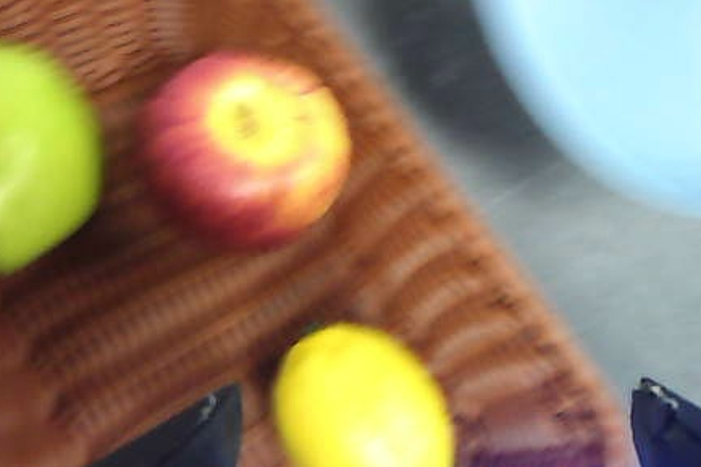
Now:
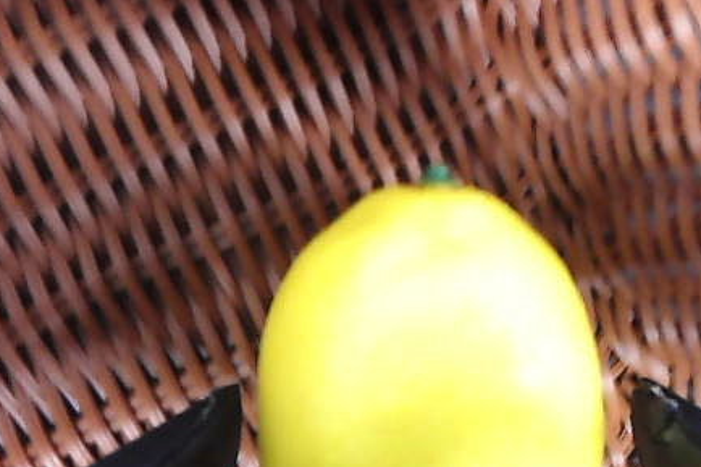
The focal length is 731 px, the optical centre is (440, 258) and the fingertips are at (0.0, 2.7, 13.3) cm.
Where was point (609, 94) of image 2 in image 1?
[406, 278]
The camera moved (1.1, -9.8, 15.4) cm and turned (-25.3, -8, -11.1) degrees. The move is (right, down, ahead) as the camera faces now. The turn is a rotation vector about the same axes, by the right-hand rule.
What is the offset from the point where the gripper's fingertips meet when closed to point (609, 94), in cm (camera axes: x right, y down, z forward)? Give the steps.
Match in image 1: (406, 278)
Lens distortion: small
Corrected for the turn = (406, 278) rotated by (25.3, 8, 11.1) degrees = (541, -60)
Shift in y = -60 − 94 = -154 px
Pixels from centre = -60 − 258 = -318 px
Depth = (focal length × move down − pixels from centre × move ahead) / shift = (731 × (-9.8) − (-318) × 15.4) / (-154) = (-7163.8 − (-4897.2)) / (-154) = -2266.6 / (-154) = 14.7 cm
Right of the camera = (x − centre x) × depth / focal length = (609 − 440) × 14.7 / 731 = 3.4 cm
Down from the camera = (y − centre y) × depth / focal length = (94 − 258) × 14.7 / 731 = -3.3 cm
From the fingertips = (right, down, depth) − fingertips = (3.4, -3.3, 14.7) − (0.0, 2.7, 13.3) = (3.4, -6.0, 1.4) cm
Would closing now pinch that exact spot? no
